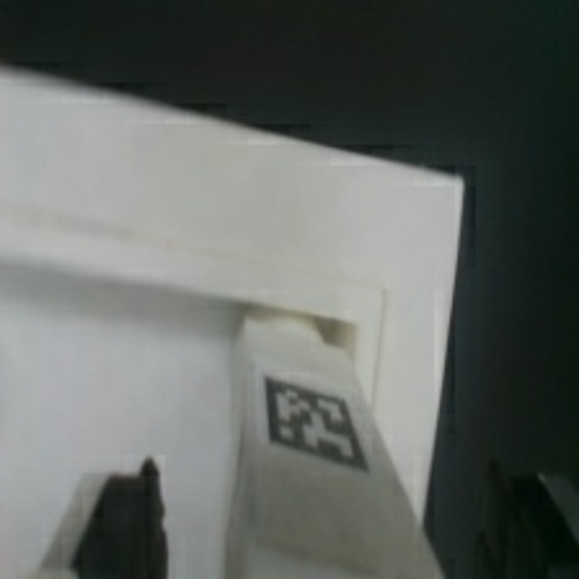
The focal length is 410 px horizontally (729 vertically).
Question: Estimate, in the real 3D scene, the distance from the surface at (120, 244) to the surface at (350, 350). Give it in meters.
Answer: About 0.066 meters, straight-line.

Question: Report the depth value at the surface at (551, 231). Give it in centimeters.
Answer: The surface at (551, 231) sits about 15.2 centimeters away.

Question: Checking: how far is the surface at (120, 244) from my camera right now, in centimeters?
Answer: Depth: 10.9 centimeters.

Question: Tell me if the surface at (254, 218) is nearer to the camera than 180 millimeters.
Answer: Yes

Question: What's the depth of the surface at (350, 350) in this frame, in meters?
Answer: Roughly 0.119 meters from the viewpoint.

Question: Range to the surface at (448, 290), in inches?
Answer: I'd estimate 4.7 inches.

